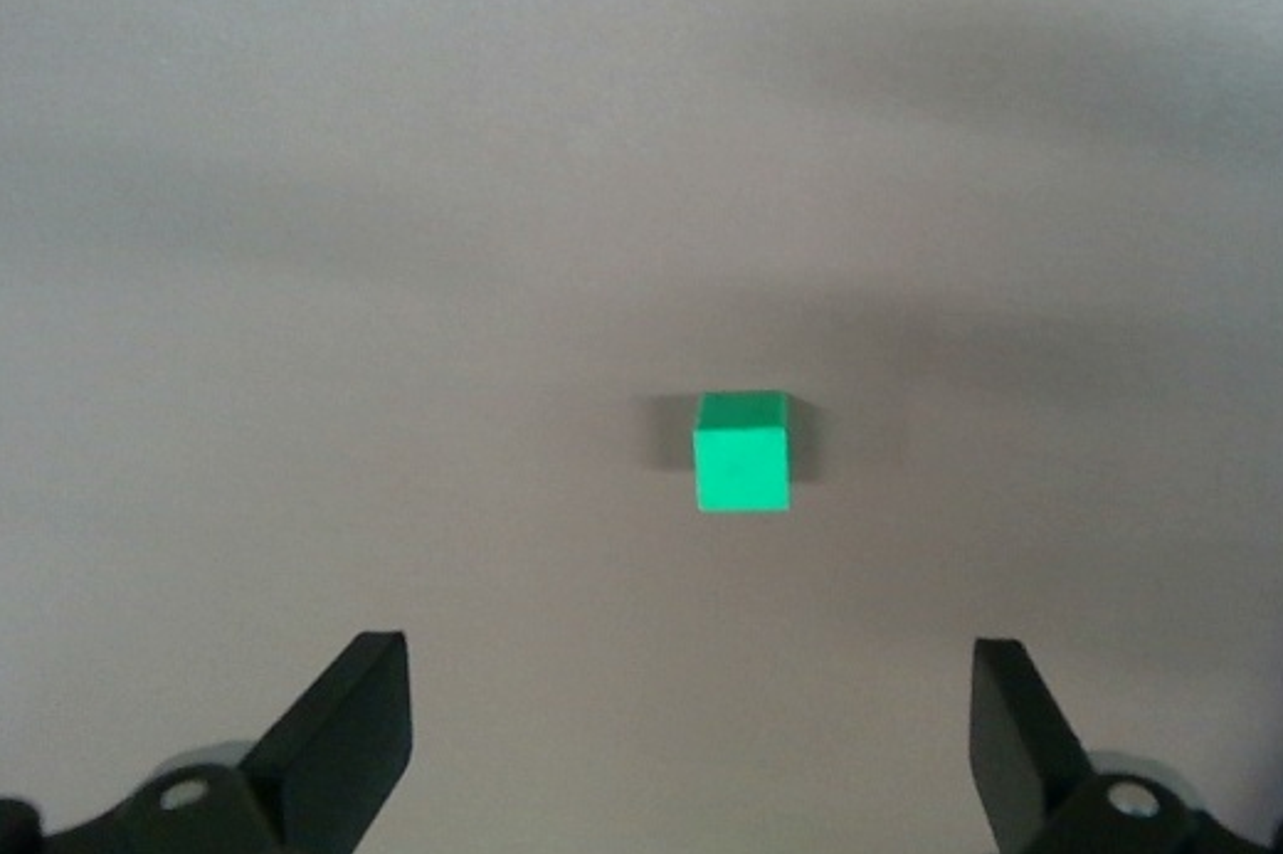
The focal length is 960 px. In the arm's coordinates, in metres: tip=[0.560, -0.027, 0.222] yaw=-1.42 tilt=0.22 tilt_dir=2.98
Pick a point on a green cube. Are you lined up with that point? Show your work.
Green cube: pixel (741, 452)
Where the gripper would land: (763, 325)
Gap right in the picture ≈ -0.008 m
Gap up in the picture ≈ -0.042 m
Picture right, in the arm's axes = (cos(yaw), sin(yaw)) = (cos(-1.42), sin(-1.42)) = (0.150, -0.989)
Picture up, in the arm's axes = (-sin(yaw), cos(yaw)) = (0.989, 0.150)
Move = gap right × picture right + gap up × picture up = -0.008 × (0.150, -0.989) + (-0.042) × (0.989, 0.150) = (-0.043, 0.002) m
New position = tip + move = (0.560, -0.027) + (-0.043, 0.002) = (0.517, -0.025) m
Distance to move = √((-0.043)² + 0.002²) = 0.043 m
Lined up (within 0.02 m)? 0.043 ≥ 0.02, so no
